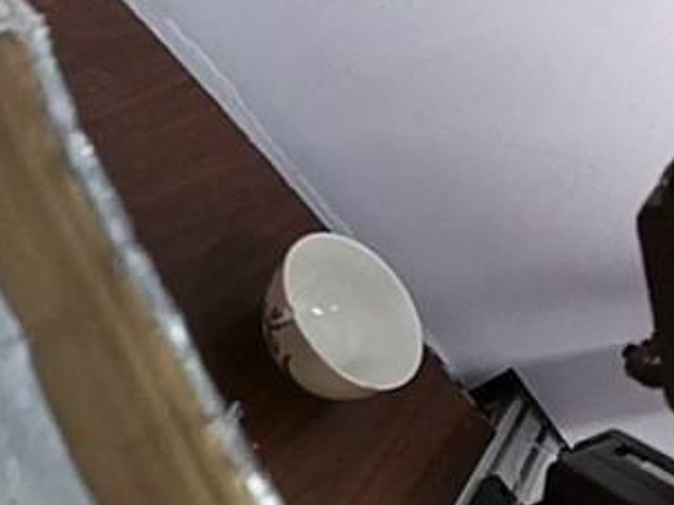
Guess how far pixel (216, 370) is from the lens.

Estimated at 475 millimeters.

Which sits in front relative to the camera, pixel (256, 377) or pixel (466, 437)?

Looks like pixel (256, 377).

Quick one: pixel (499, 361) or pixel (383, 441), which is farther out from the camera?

My answer is pixel (499, 361).

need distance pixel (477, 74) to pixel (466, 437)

298 millimeters or so.

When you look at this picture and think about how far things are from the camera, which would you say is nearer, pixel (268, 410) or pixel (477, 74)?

Should be pixel (268, 410).

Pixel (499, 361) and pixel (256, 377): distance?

I'd say 270 millimeters.

